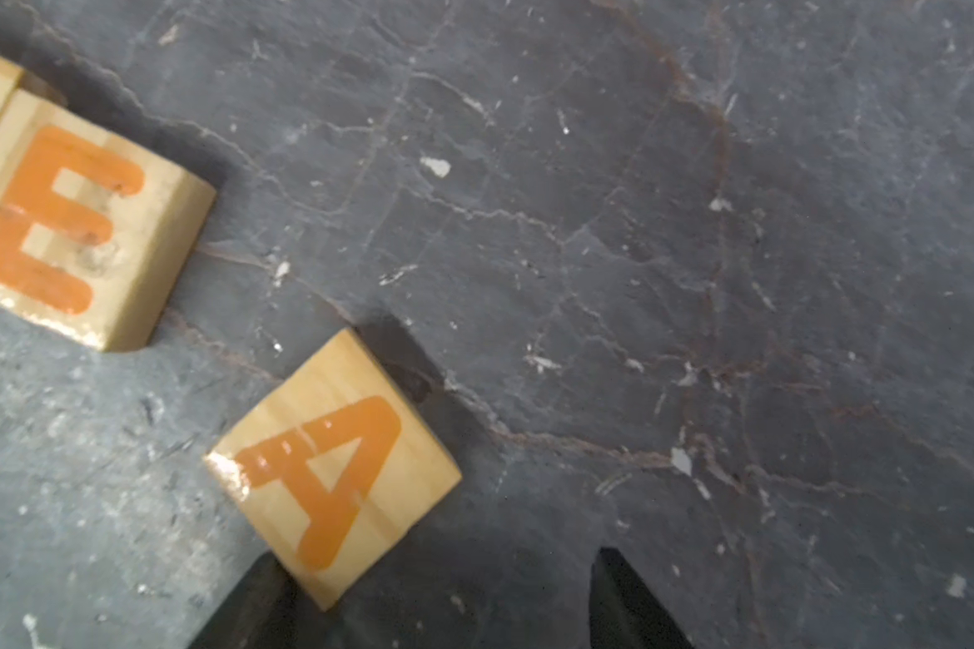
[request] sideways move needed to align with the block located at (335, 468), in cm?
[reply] 1.8 centimetres left
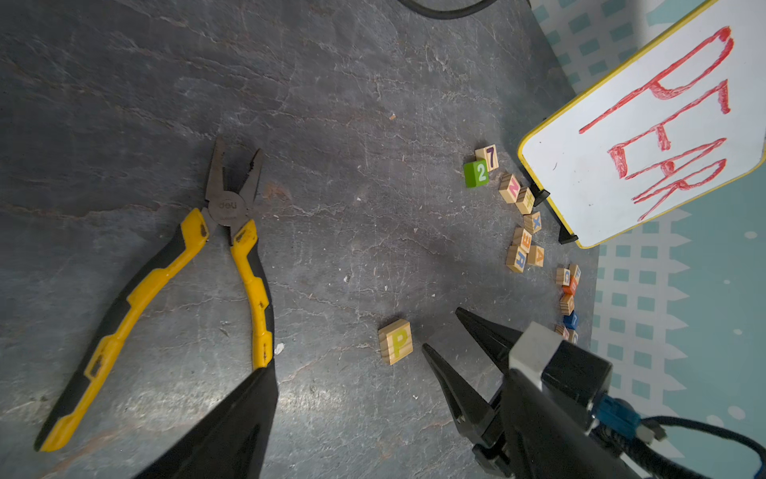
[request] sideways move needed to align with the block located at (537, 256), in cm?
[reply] 25.1 centimetres right
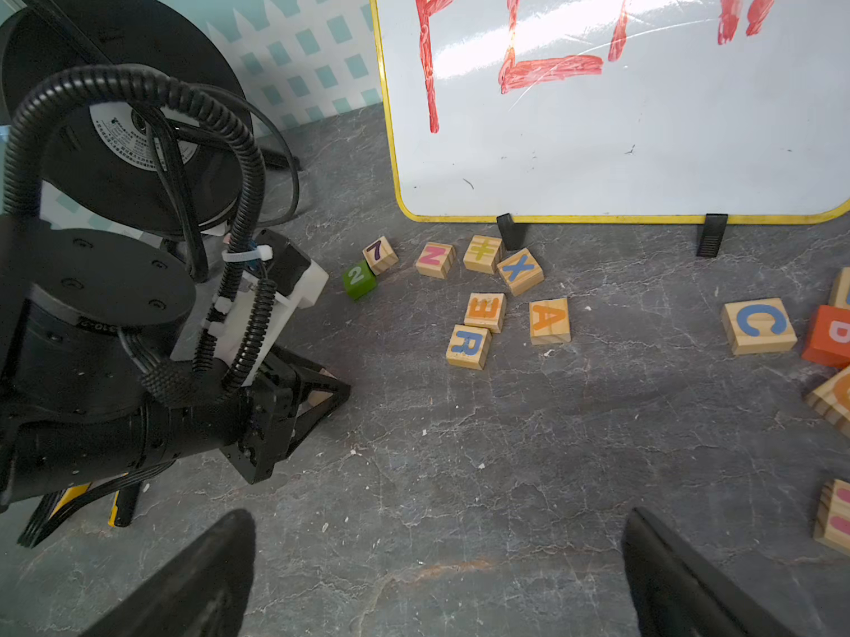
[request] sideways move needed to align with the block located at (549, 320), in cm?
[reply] 8.3 centimetres right
